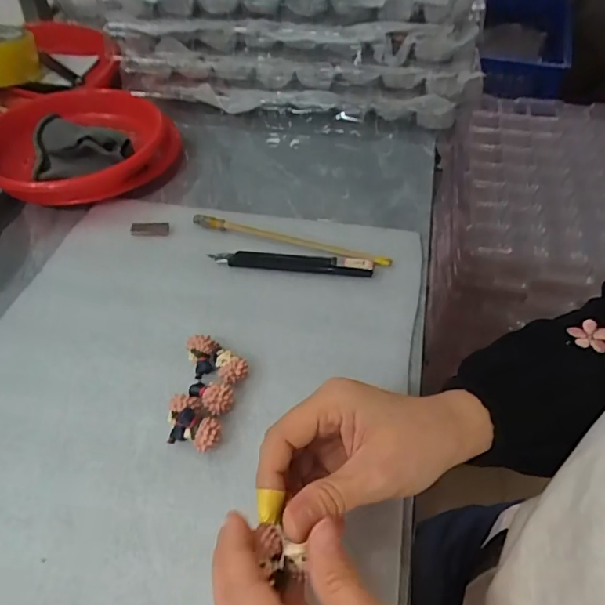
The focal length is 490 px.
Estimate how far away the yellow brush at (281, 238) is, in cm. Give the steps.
Edges: (192, 218), (391, 262)
Actual span across the view ≈ 17.8 cm
Span in the image = √((391 − 192)² + (262 − 218)²) = 204 px
Distance = focal length × actual span ÷ span in the image = 490 × 17.8 ÷ 204 = 42.8 cm
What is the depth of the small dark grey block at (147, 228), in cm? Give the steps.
Edges: (130, 229), (169, 229)
Actual span across the view ≈ 3.6 cm
Span in the image = 169 − 130 = 39 px
Distance = focal length × actual span ÷ span in the image = 490 × 3.6 ÷ 39 = 45.2 cm
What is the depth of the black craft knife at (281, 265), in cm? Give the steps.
Edges: (210, 258), (374, 268)
Actual span across the view ≈ 13.8 cm
Span in the image = √((374 − 210)² + (268 − 258)²) = 164 px
Distance = focal length × actual span ÷ span in the image = 490 × 13.8 ÷ 164 = 41.2 cm
